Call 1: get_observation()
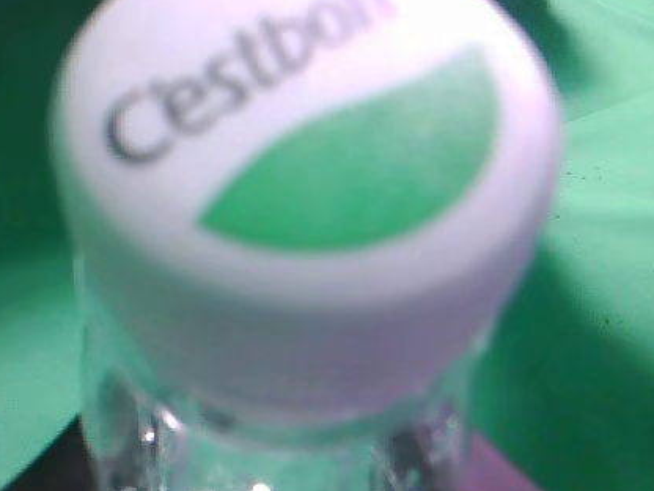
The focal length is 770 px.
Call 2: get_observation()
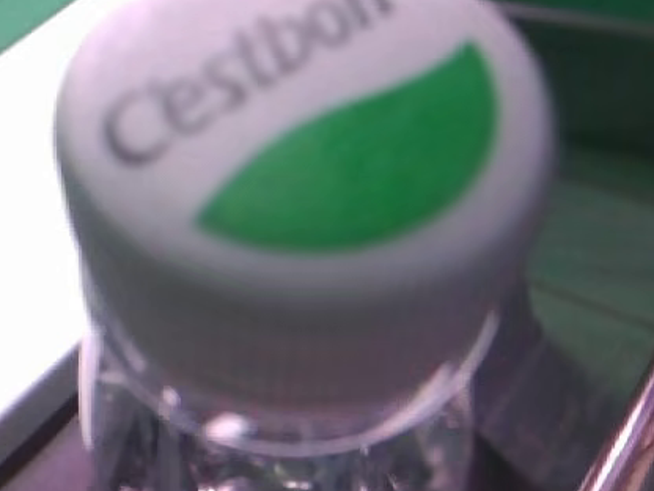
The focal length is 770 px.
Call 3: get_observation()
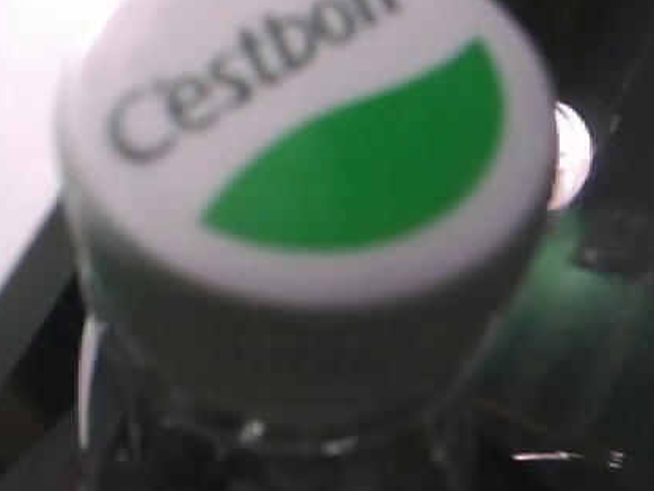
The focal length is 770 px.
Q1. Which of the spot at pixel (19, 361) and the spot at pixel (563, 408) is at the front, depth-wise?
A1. The spot at pixel (19, 361).

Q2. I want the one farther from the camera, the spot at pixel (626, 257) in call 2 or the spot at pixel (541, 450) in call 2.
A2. The spot at pixel (626, 257) in call 2.

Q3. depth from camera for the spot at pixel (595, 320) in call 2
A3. 56.7 cm.

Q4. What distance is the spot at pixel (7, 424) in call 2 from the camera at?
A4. 26.3 cm.

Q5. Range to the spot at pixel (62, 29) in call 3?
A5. 24.0 cm.

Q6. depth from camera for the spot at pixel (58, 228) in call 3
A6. 19.2 cm.

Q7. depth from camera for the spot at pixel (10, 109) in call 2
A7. 43.5 cm.

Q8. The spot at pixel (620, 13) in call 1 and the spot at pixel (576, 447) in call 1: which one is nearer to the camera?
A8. The spot at pixel (576, 447) in call 1.

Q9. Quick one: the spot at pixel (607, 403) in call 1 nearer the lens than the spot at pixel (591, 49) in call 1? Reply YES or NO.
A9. YES.

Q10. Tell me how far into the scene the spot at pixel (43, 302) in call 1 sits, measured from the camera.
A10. 44.6 cm.

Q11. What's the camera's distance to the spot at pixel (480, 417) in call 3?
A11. 35.2 cm.

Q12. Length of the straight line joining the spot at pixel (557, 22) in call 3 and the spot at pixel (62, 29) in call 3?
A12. 20.3 cm.

